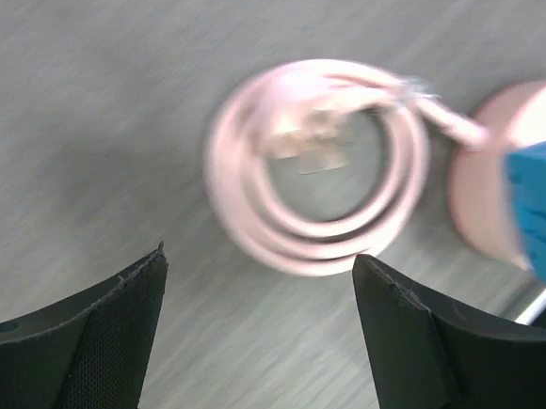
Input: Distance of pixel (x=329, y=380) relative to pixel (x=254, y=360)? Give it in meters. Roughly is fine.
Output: Estimated: 0.05 meters.
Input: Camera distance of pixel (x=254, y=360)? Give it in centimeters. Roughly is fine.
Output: Roughly 19 centimeters from the viewpoint.
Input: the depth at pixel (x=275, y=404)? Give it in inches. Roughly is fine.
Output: About 8 inches.
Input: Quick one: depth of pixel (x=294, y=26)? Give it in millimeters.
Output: Close to 166 millimeters.
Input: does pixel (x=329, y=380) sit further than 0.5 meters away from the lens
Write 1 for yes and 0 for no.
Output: 0
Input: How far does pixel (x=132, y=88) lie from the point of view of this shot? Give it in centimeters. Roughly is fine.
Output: It's 15 centimeters away.
